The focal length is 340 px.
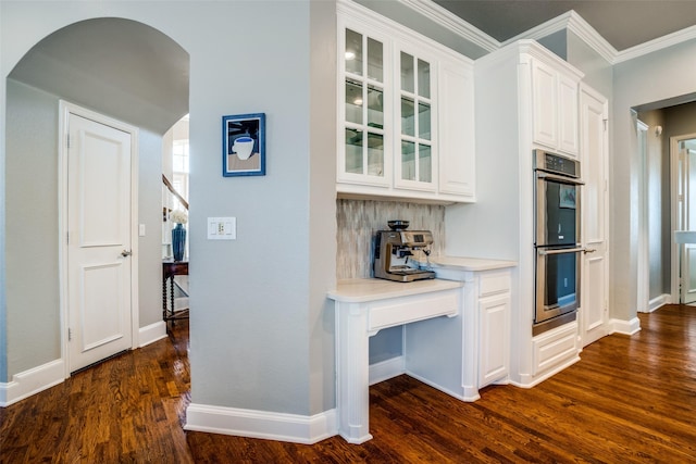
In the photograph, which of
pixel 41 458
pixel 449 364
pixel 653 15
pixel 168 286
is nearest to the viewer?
pixel 41 458

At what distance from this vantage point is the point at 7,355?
2109mm

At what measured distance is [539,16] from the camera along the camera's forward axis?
114 inches

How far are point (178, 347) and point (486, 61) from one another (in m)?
3.53

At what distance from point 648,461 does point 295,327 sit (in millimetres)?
1759

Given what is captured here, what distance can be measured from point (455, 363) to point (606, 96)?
3242 millimetres

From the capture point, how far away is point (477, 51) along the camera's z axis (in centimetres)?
311

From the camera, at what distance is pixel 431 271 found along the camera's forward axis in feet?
7.70

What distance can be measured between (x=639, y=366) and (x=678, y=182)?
344 cm

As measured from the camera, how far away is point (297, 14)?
5.63 feet

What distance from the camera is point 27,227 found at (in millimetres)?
2227

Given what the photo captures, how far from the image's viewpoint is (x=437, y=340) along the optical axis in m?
2.30

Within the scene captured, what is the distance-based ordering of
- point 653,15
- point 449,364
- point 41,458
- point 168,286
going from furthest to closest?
point 168,286
point 653,15
point 449,364
point 41,458

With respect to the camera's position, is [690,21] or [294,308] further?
[690,21]

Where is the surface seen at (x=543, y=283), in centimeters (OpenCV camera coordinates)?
(138, 36, 239)

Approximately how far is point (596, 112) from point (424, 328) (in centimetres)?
268

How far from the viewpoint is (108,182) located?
2803 mm

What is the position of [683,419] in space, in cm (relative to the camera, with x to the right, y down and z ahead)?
(188, 105, 189)

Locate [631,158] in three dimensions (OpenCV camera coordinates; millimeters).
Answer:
(2903, -758, 3465)

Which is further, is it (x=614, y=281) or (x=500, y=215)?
(x=614, y=281)

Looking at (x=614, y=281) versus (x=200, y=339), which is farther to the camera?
(x=614, y=281)

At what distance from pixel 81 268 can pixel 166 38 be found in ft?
6.06

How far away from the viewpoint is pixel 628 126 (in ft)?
11.4
